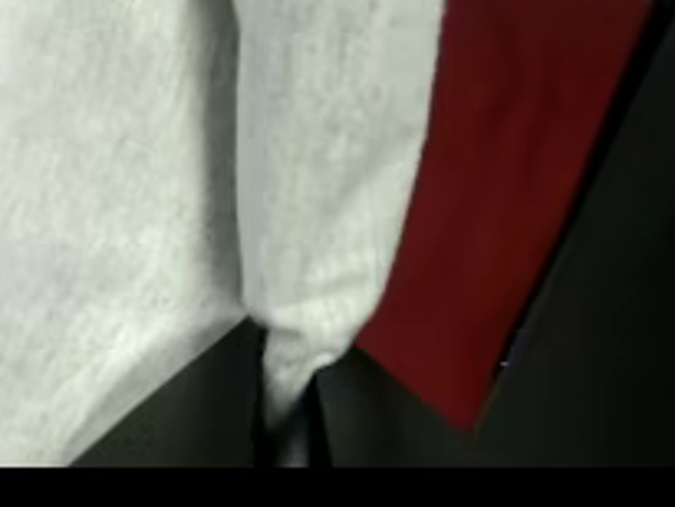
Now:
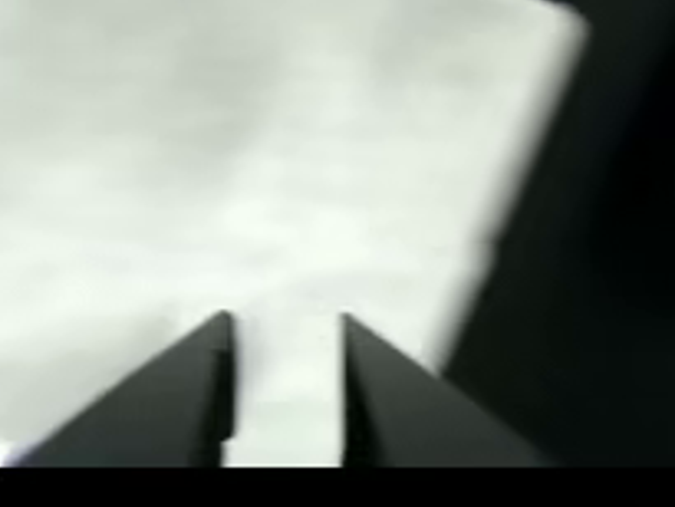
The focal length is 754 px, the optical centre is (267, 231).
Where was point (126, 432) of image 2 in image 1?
on the gripper
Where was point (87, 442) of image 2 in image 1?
on the gripper
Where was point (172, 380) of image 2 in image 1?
on the gripper
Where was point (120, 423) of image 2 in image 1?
on the gripper
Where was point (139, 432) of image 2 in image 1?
on the gripper
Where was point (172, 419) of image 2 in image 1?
on the gripper
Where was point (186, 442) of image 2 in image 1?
on the gripper
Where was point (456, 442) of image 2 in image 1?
on the gripper
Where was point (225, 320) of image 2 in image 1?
on the gripper
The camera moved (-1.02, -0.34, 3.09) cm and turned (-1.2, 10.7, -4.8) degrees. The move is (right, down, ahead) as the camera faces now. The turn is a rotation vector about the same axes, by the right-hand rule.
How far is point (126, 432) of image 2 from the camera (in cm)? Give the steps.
Match in image 1: it moves with the camera, so can't triangulate
Estimated depth ≈ 10.7 cm
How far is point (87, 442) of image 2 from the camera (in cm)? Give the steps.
Match in image 1: it moves with the camera, so can't triangulate
Estimated depth ≈ 10.4 cm
